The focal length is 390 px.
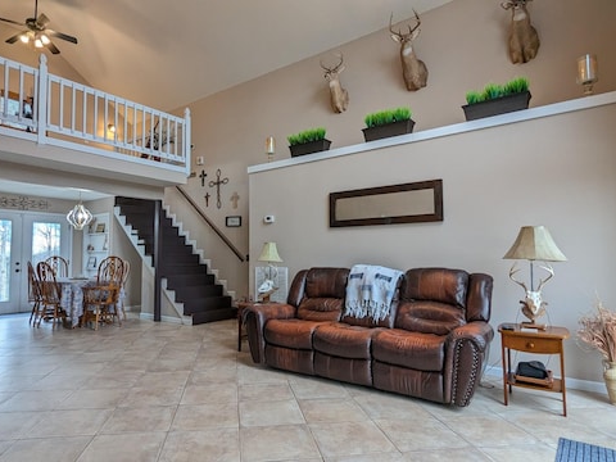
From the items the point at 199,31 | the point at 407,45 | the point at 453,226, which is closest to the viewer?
the point at 453,226

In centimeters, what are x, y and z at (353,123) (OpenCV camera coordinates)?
(67, -162, 597)

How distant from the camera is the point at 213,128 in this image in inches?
306

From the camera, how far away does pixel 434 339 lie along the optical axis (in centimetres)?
315

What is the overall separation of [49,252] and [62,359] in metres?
5.52

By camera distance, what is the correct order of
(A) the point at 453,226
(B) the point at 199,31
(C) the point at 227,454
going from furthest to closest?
1. (B) the point at 199,31
2. (A) the point at 453,226
3. (C) the point at 227,454

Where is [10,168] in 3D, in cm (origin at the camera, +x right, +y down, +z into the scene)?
(-392, -82, 485)

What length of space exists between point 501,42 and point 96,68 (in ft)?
25.2

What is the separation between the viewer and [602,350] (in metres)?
3.12

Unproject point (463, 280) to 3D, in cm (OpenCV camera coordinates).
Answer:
(142, 45, 370)

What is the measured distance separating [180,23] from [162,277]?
14.2 ft

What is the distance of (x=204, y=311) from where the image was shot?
6.49 m

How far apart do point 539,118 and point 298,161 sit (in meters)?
2.75

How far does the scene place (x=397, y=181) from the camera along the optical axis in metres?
4.55

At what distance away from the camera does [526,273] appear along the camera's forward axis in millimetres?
3794

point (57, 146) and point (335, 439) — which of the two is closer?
point (335, 439)

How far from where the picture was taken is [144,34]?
6.86 meters

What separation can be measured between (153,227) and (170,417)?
16.1 feet

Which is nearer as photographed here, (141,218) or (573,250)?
(573,250)

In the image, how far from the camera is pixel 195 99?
26.5 feet

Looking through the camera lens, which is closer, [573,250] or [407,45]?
[573,250]

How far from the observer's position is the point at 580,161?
356cm

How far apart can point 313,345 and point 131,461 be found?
1843 millimetres
